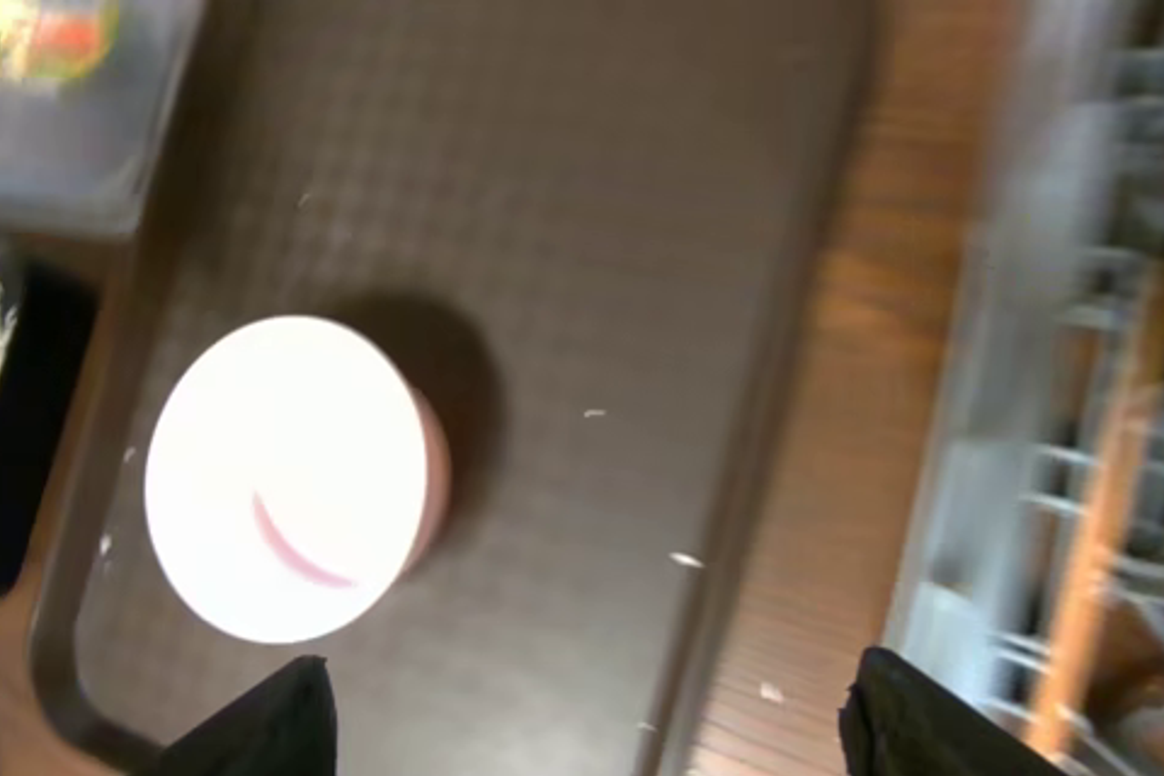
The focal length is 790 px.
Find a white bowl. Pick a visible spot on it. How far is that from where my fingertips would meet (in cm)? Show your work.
Where the fingertips would meet: pixel (575, 722), depth ≈ 9.5 cm
White bowl: pixel (297, 483), depth ≈ 33.6 cm
Ahead = object depth − fingertip depth = 33.6 − 9.5 = 24.1 cm
Right of the fingertips ≈ -12.0 cm
Down from the fingertips ≈ -1.3 cm
Distance = √(ahead² + right² + down²) = √(24.1² + (-12.0)² + (-1.3)²) = 27.0 cm
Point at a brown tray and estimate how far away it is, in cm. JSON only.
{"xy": [512, 180], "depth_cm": 32.8}
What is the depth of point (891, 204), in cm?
28.6
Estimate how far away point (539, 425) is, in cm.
31.6
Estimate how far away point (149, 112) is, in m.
0.379
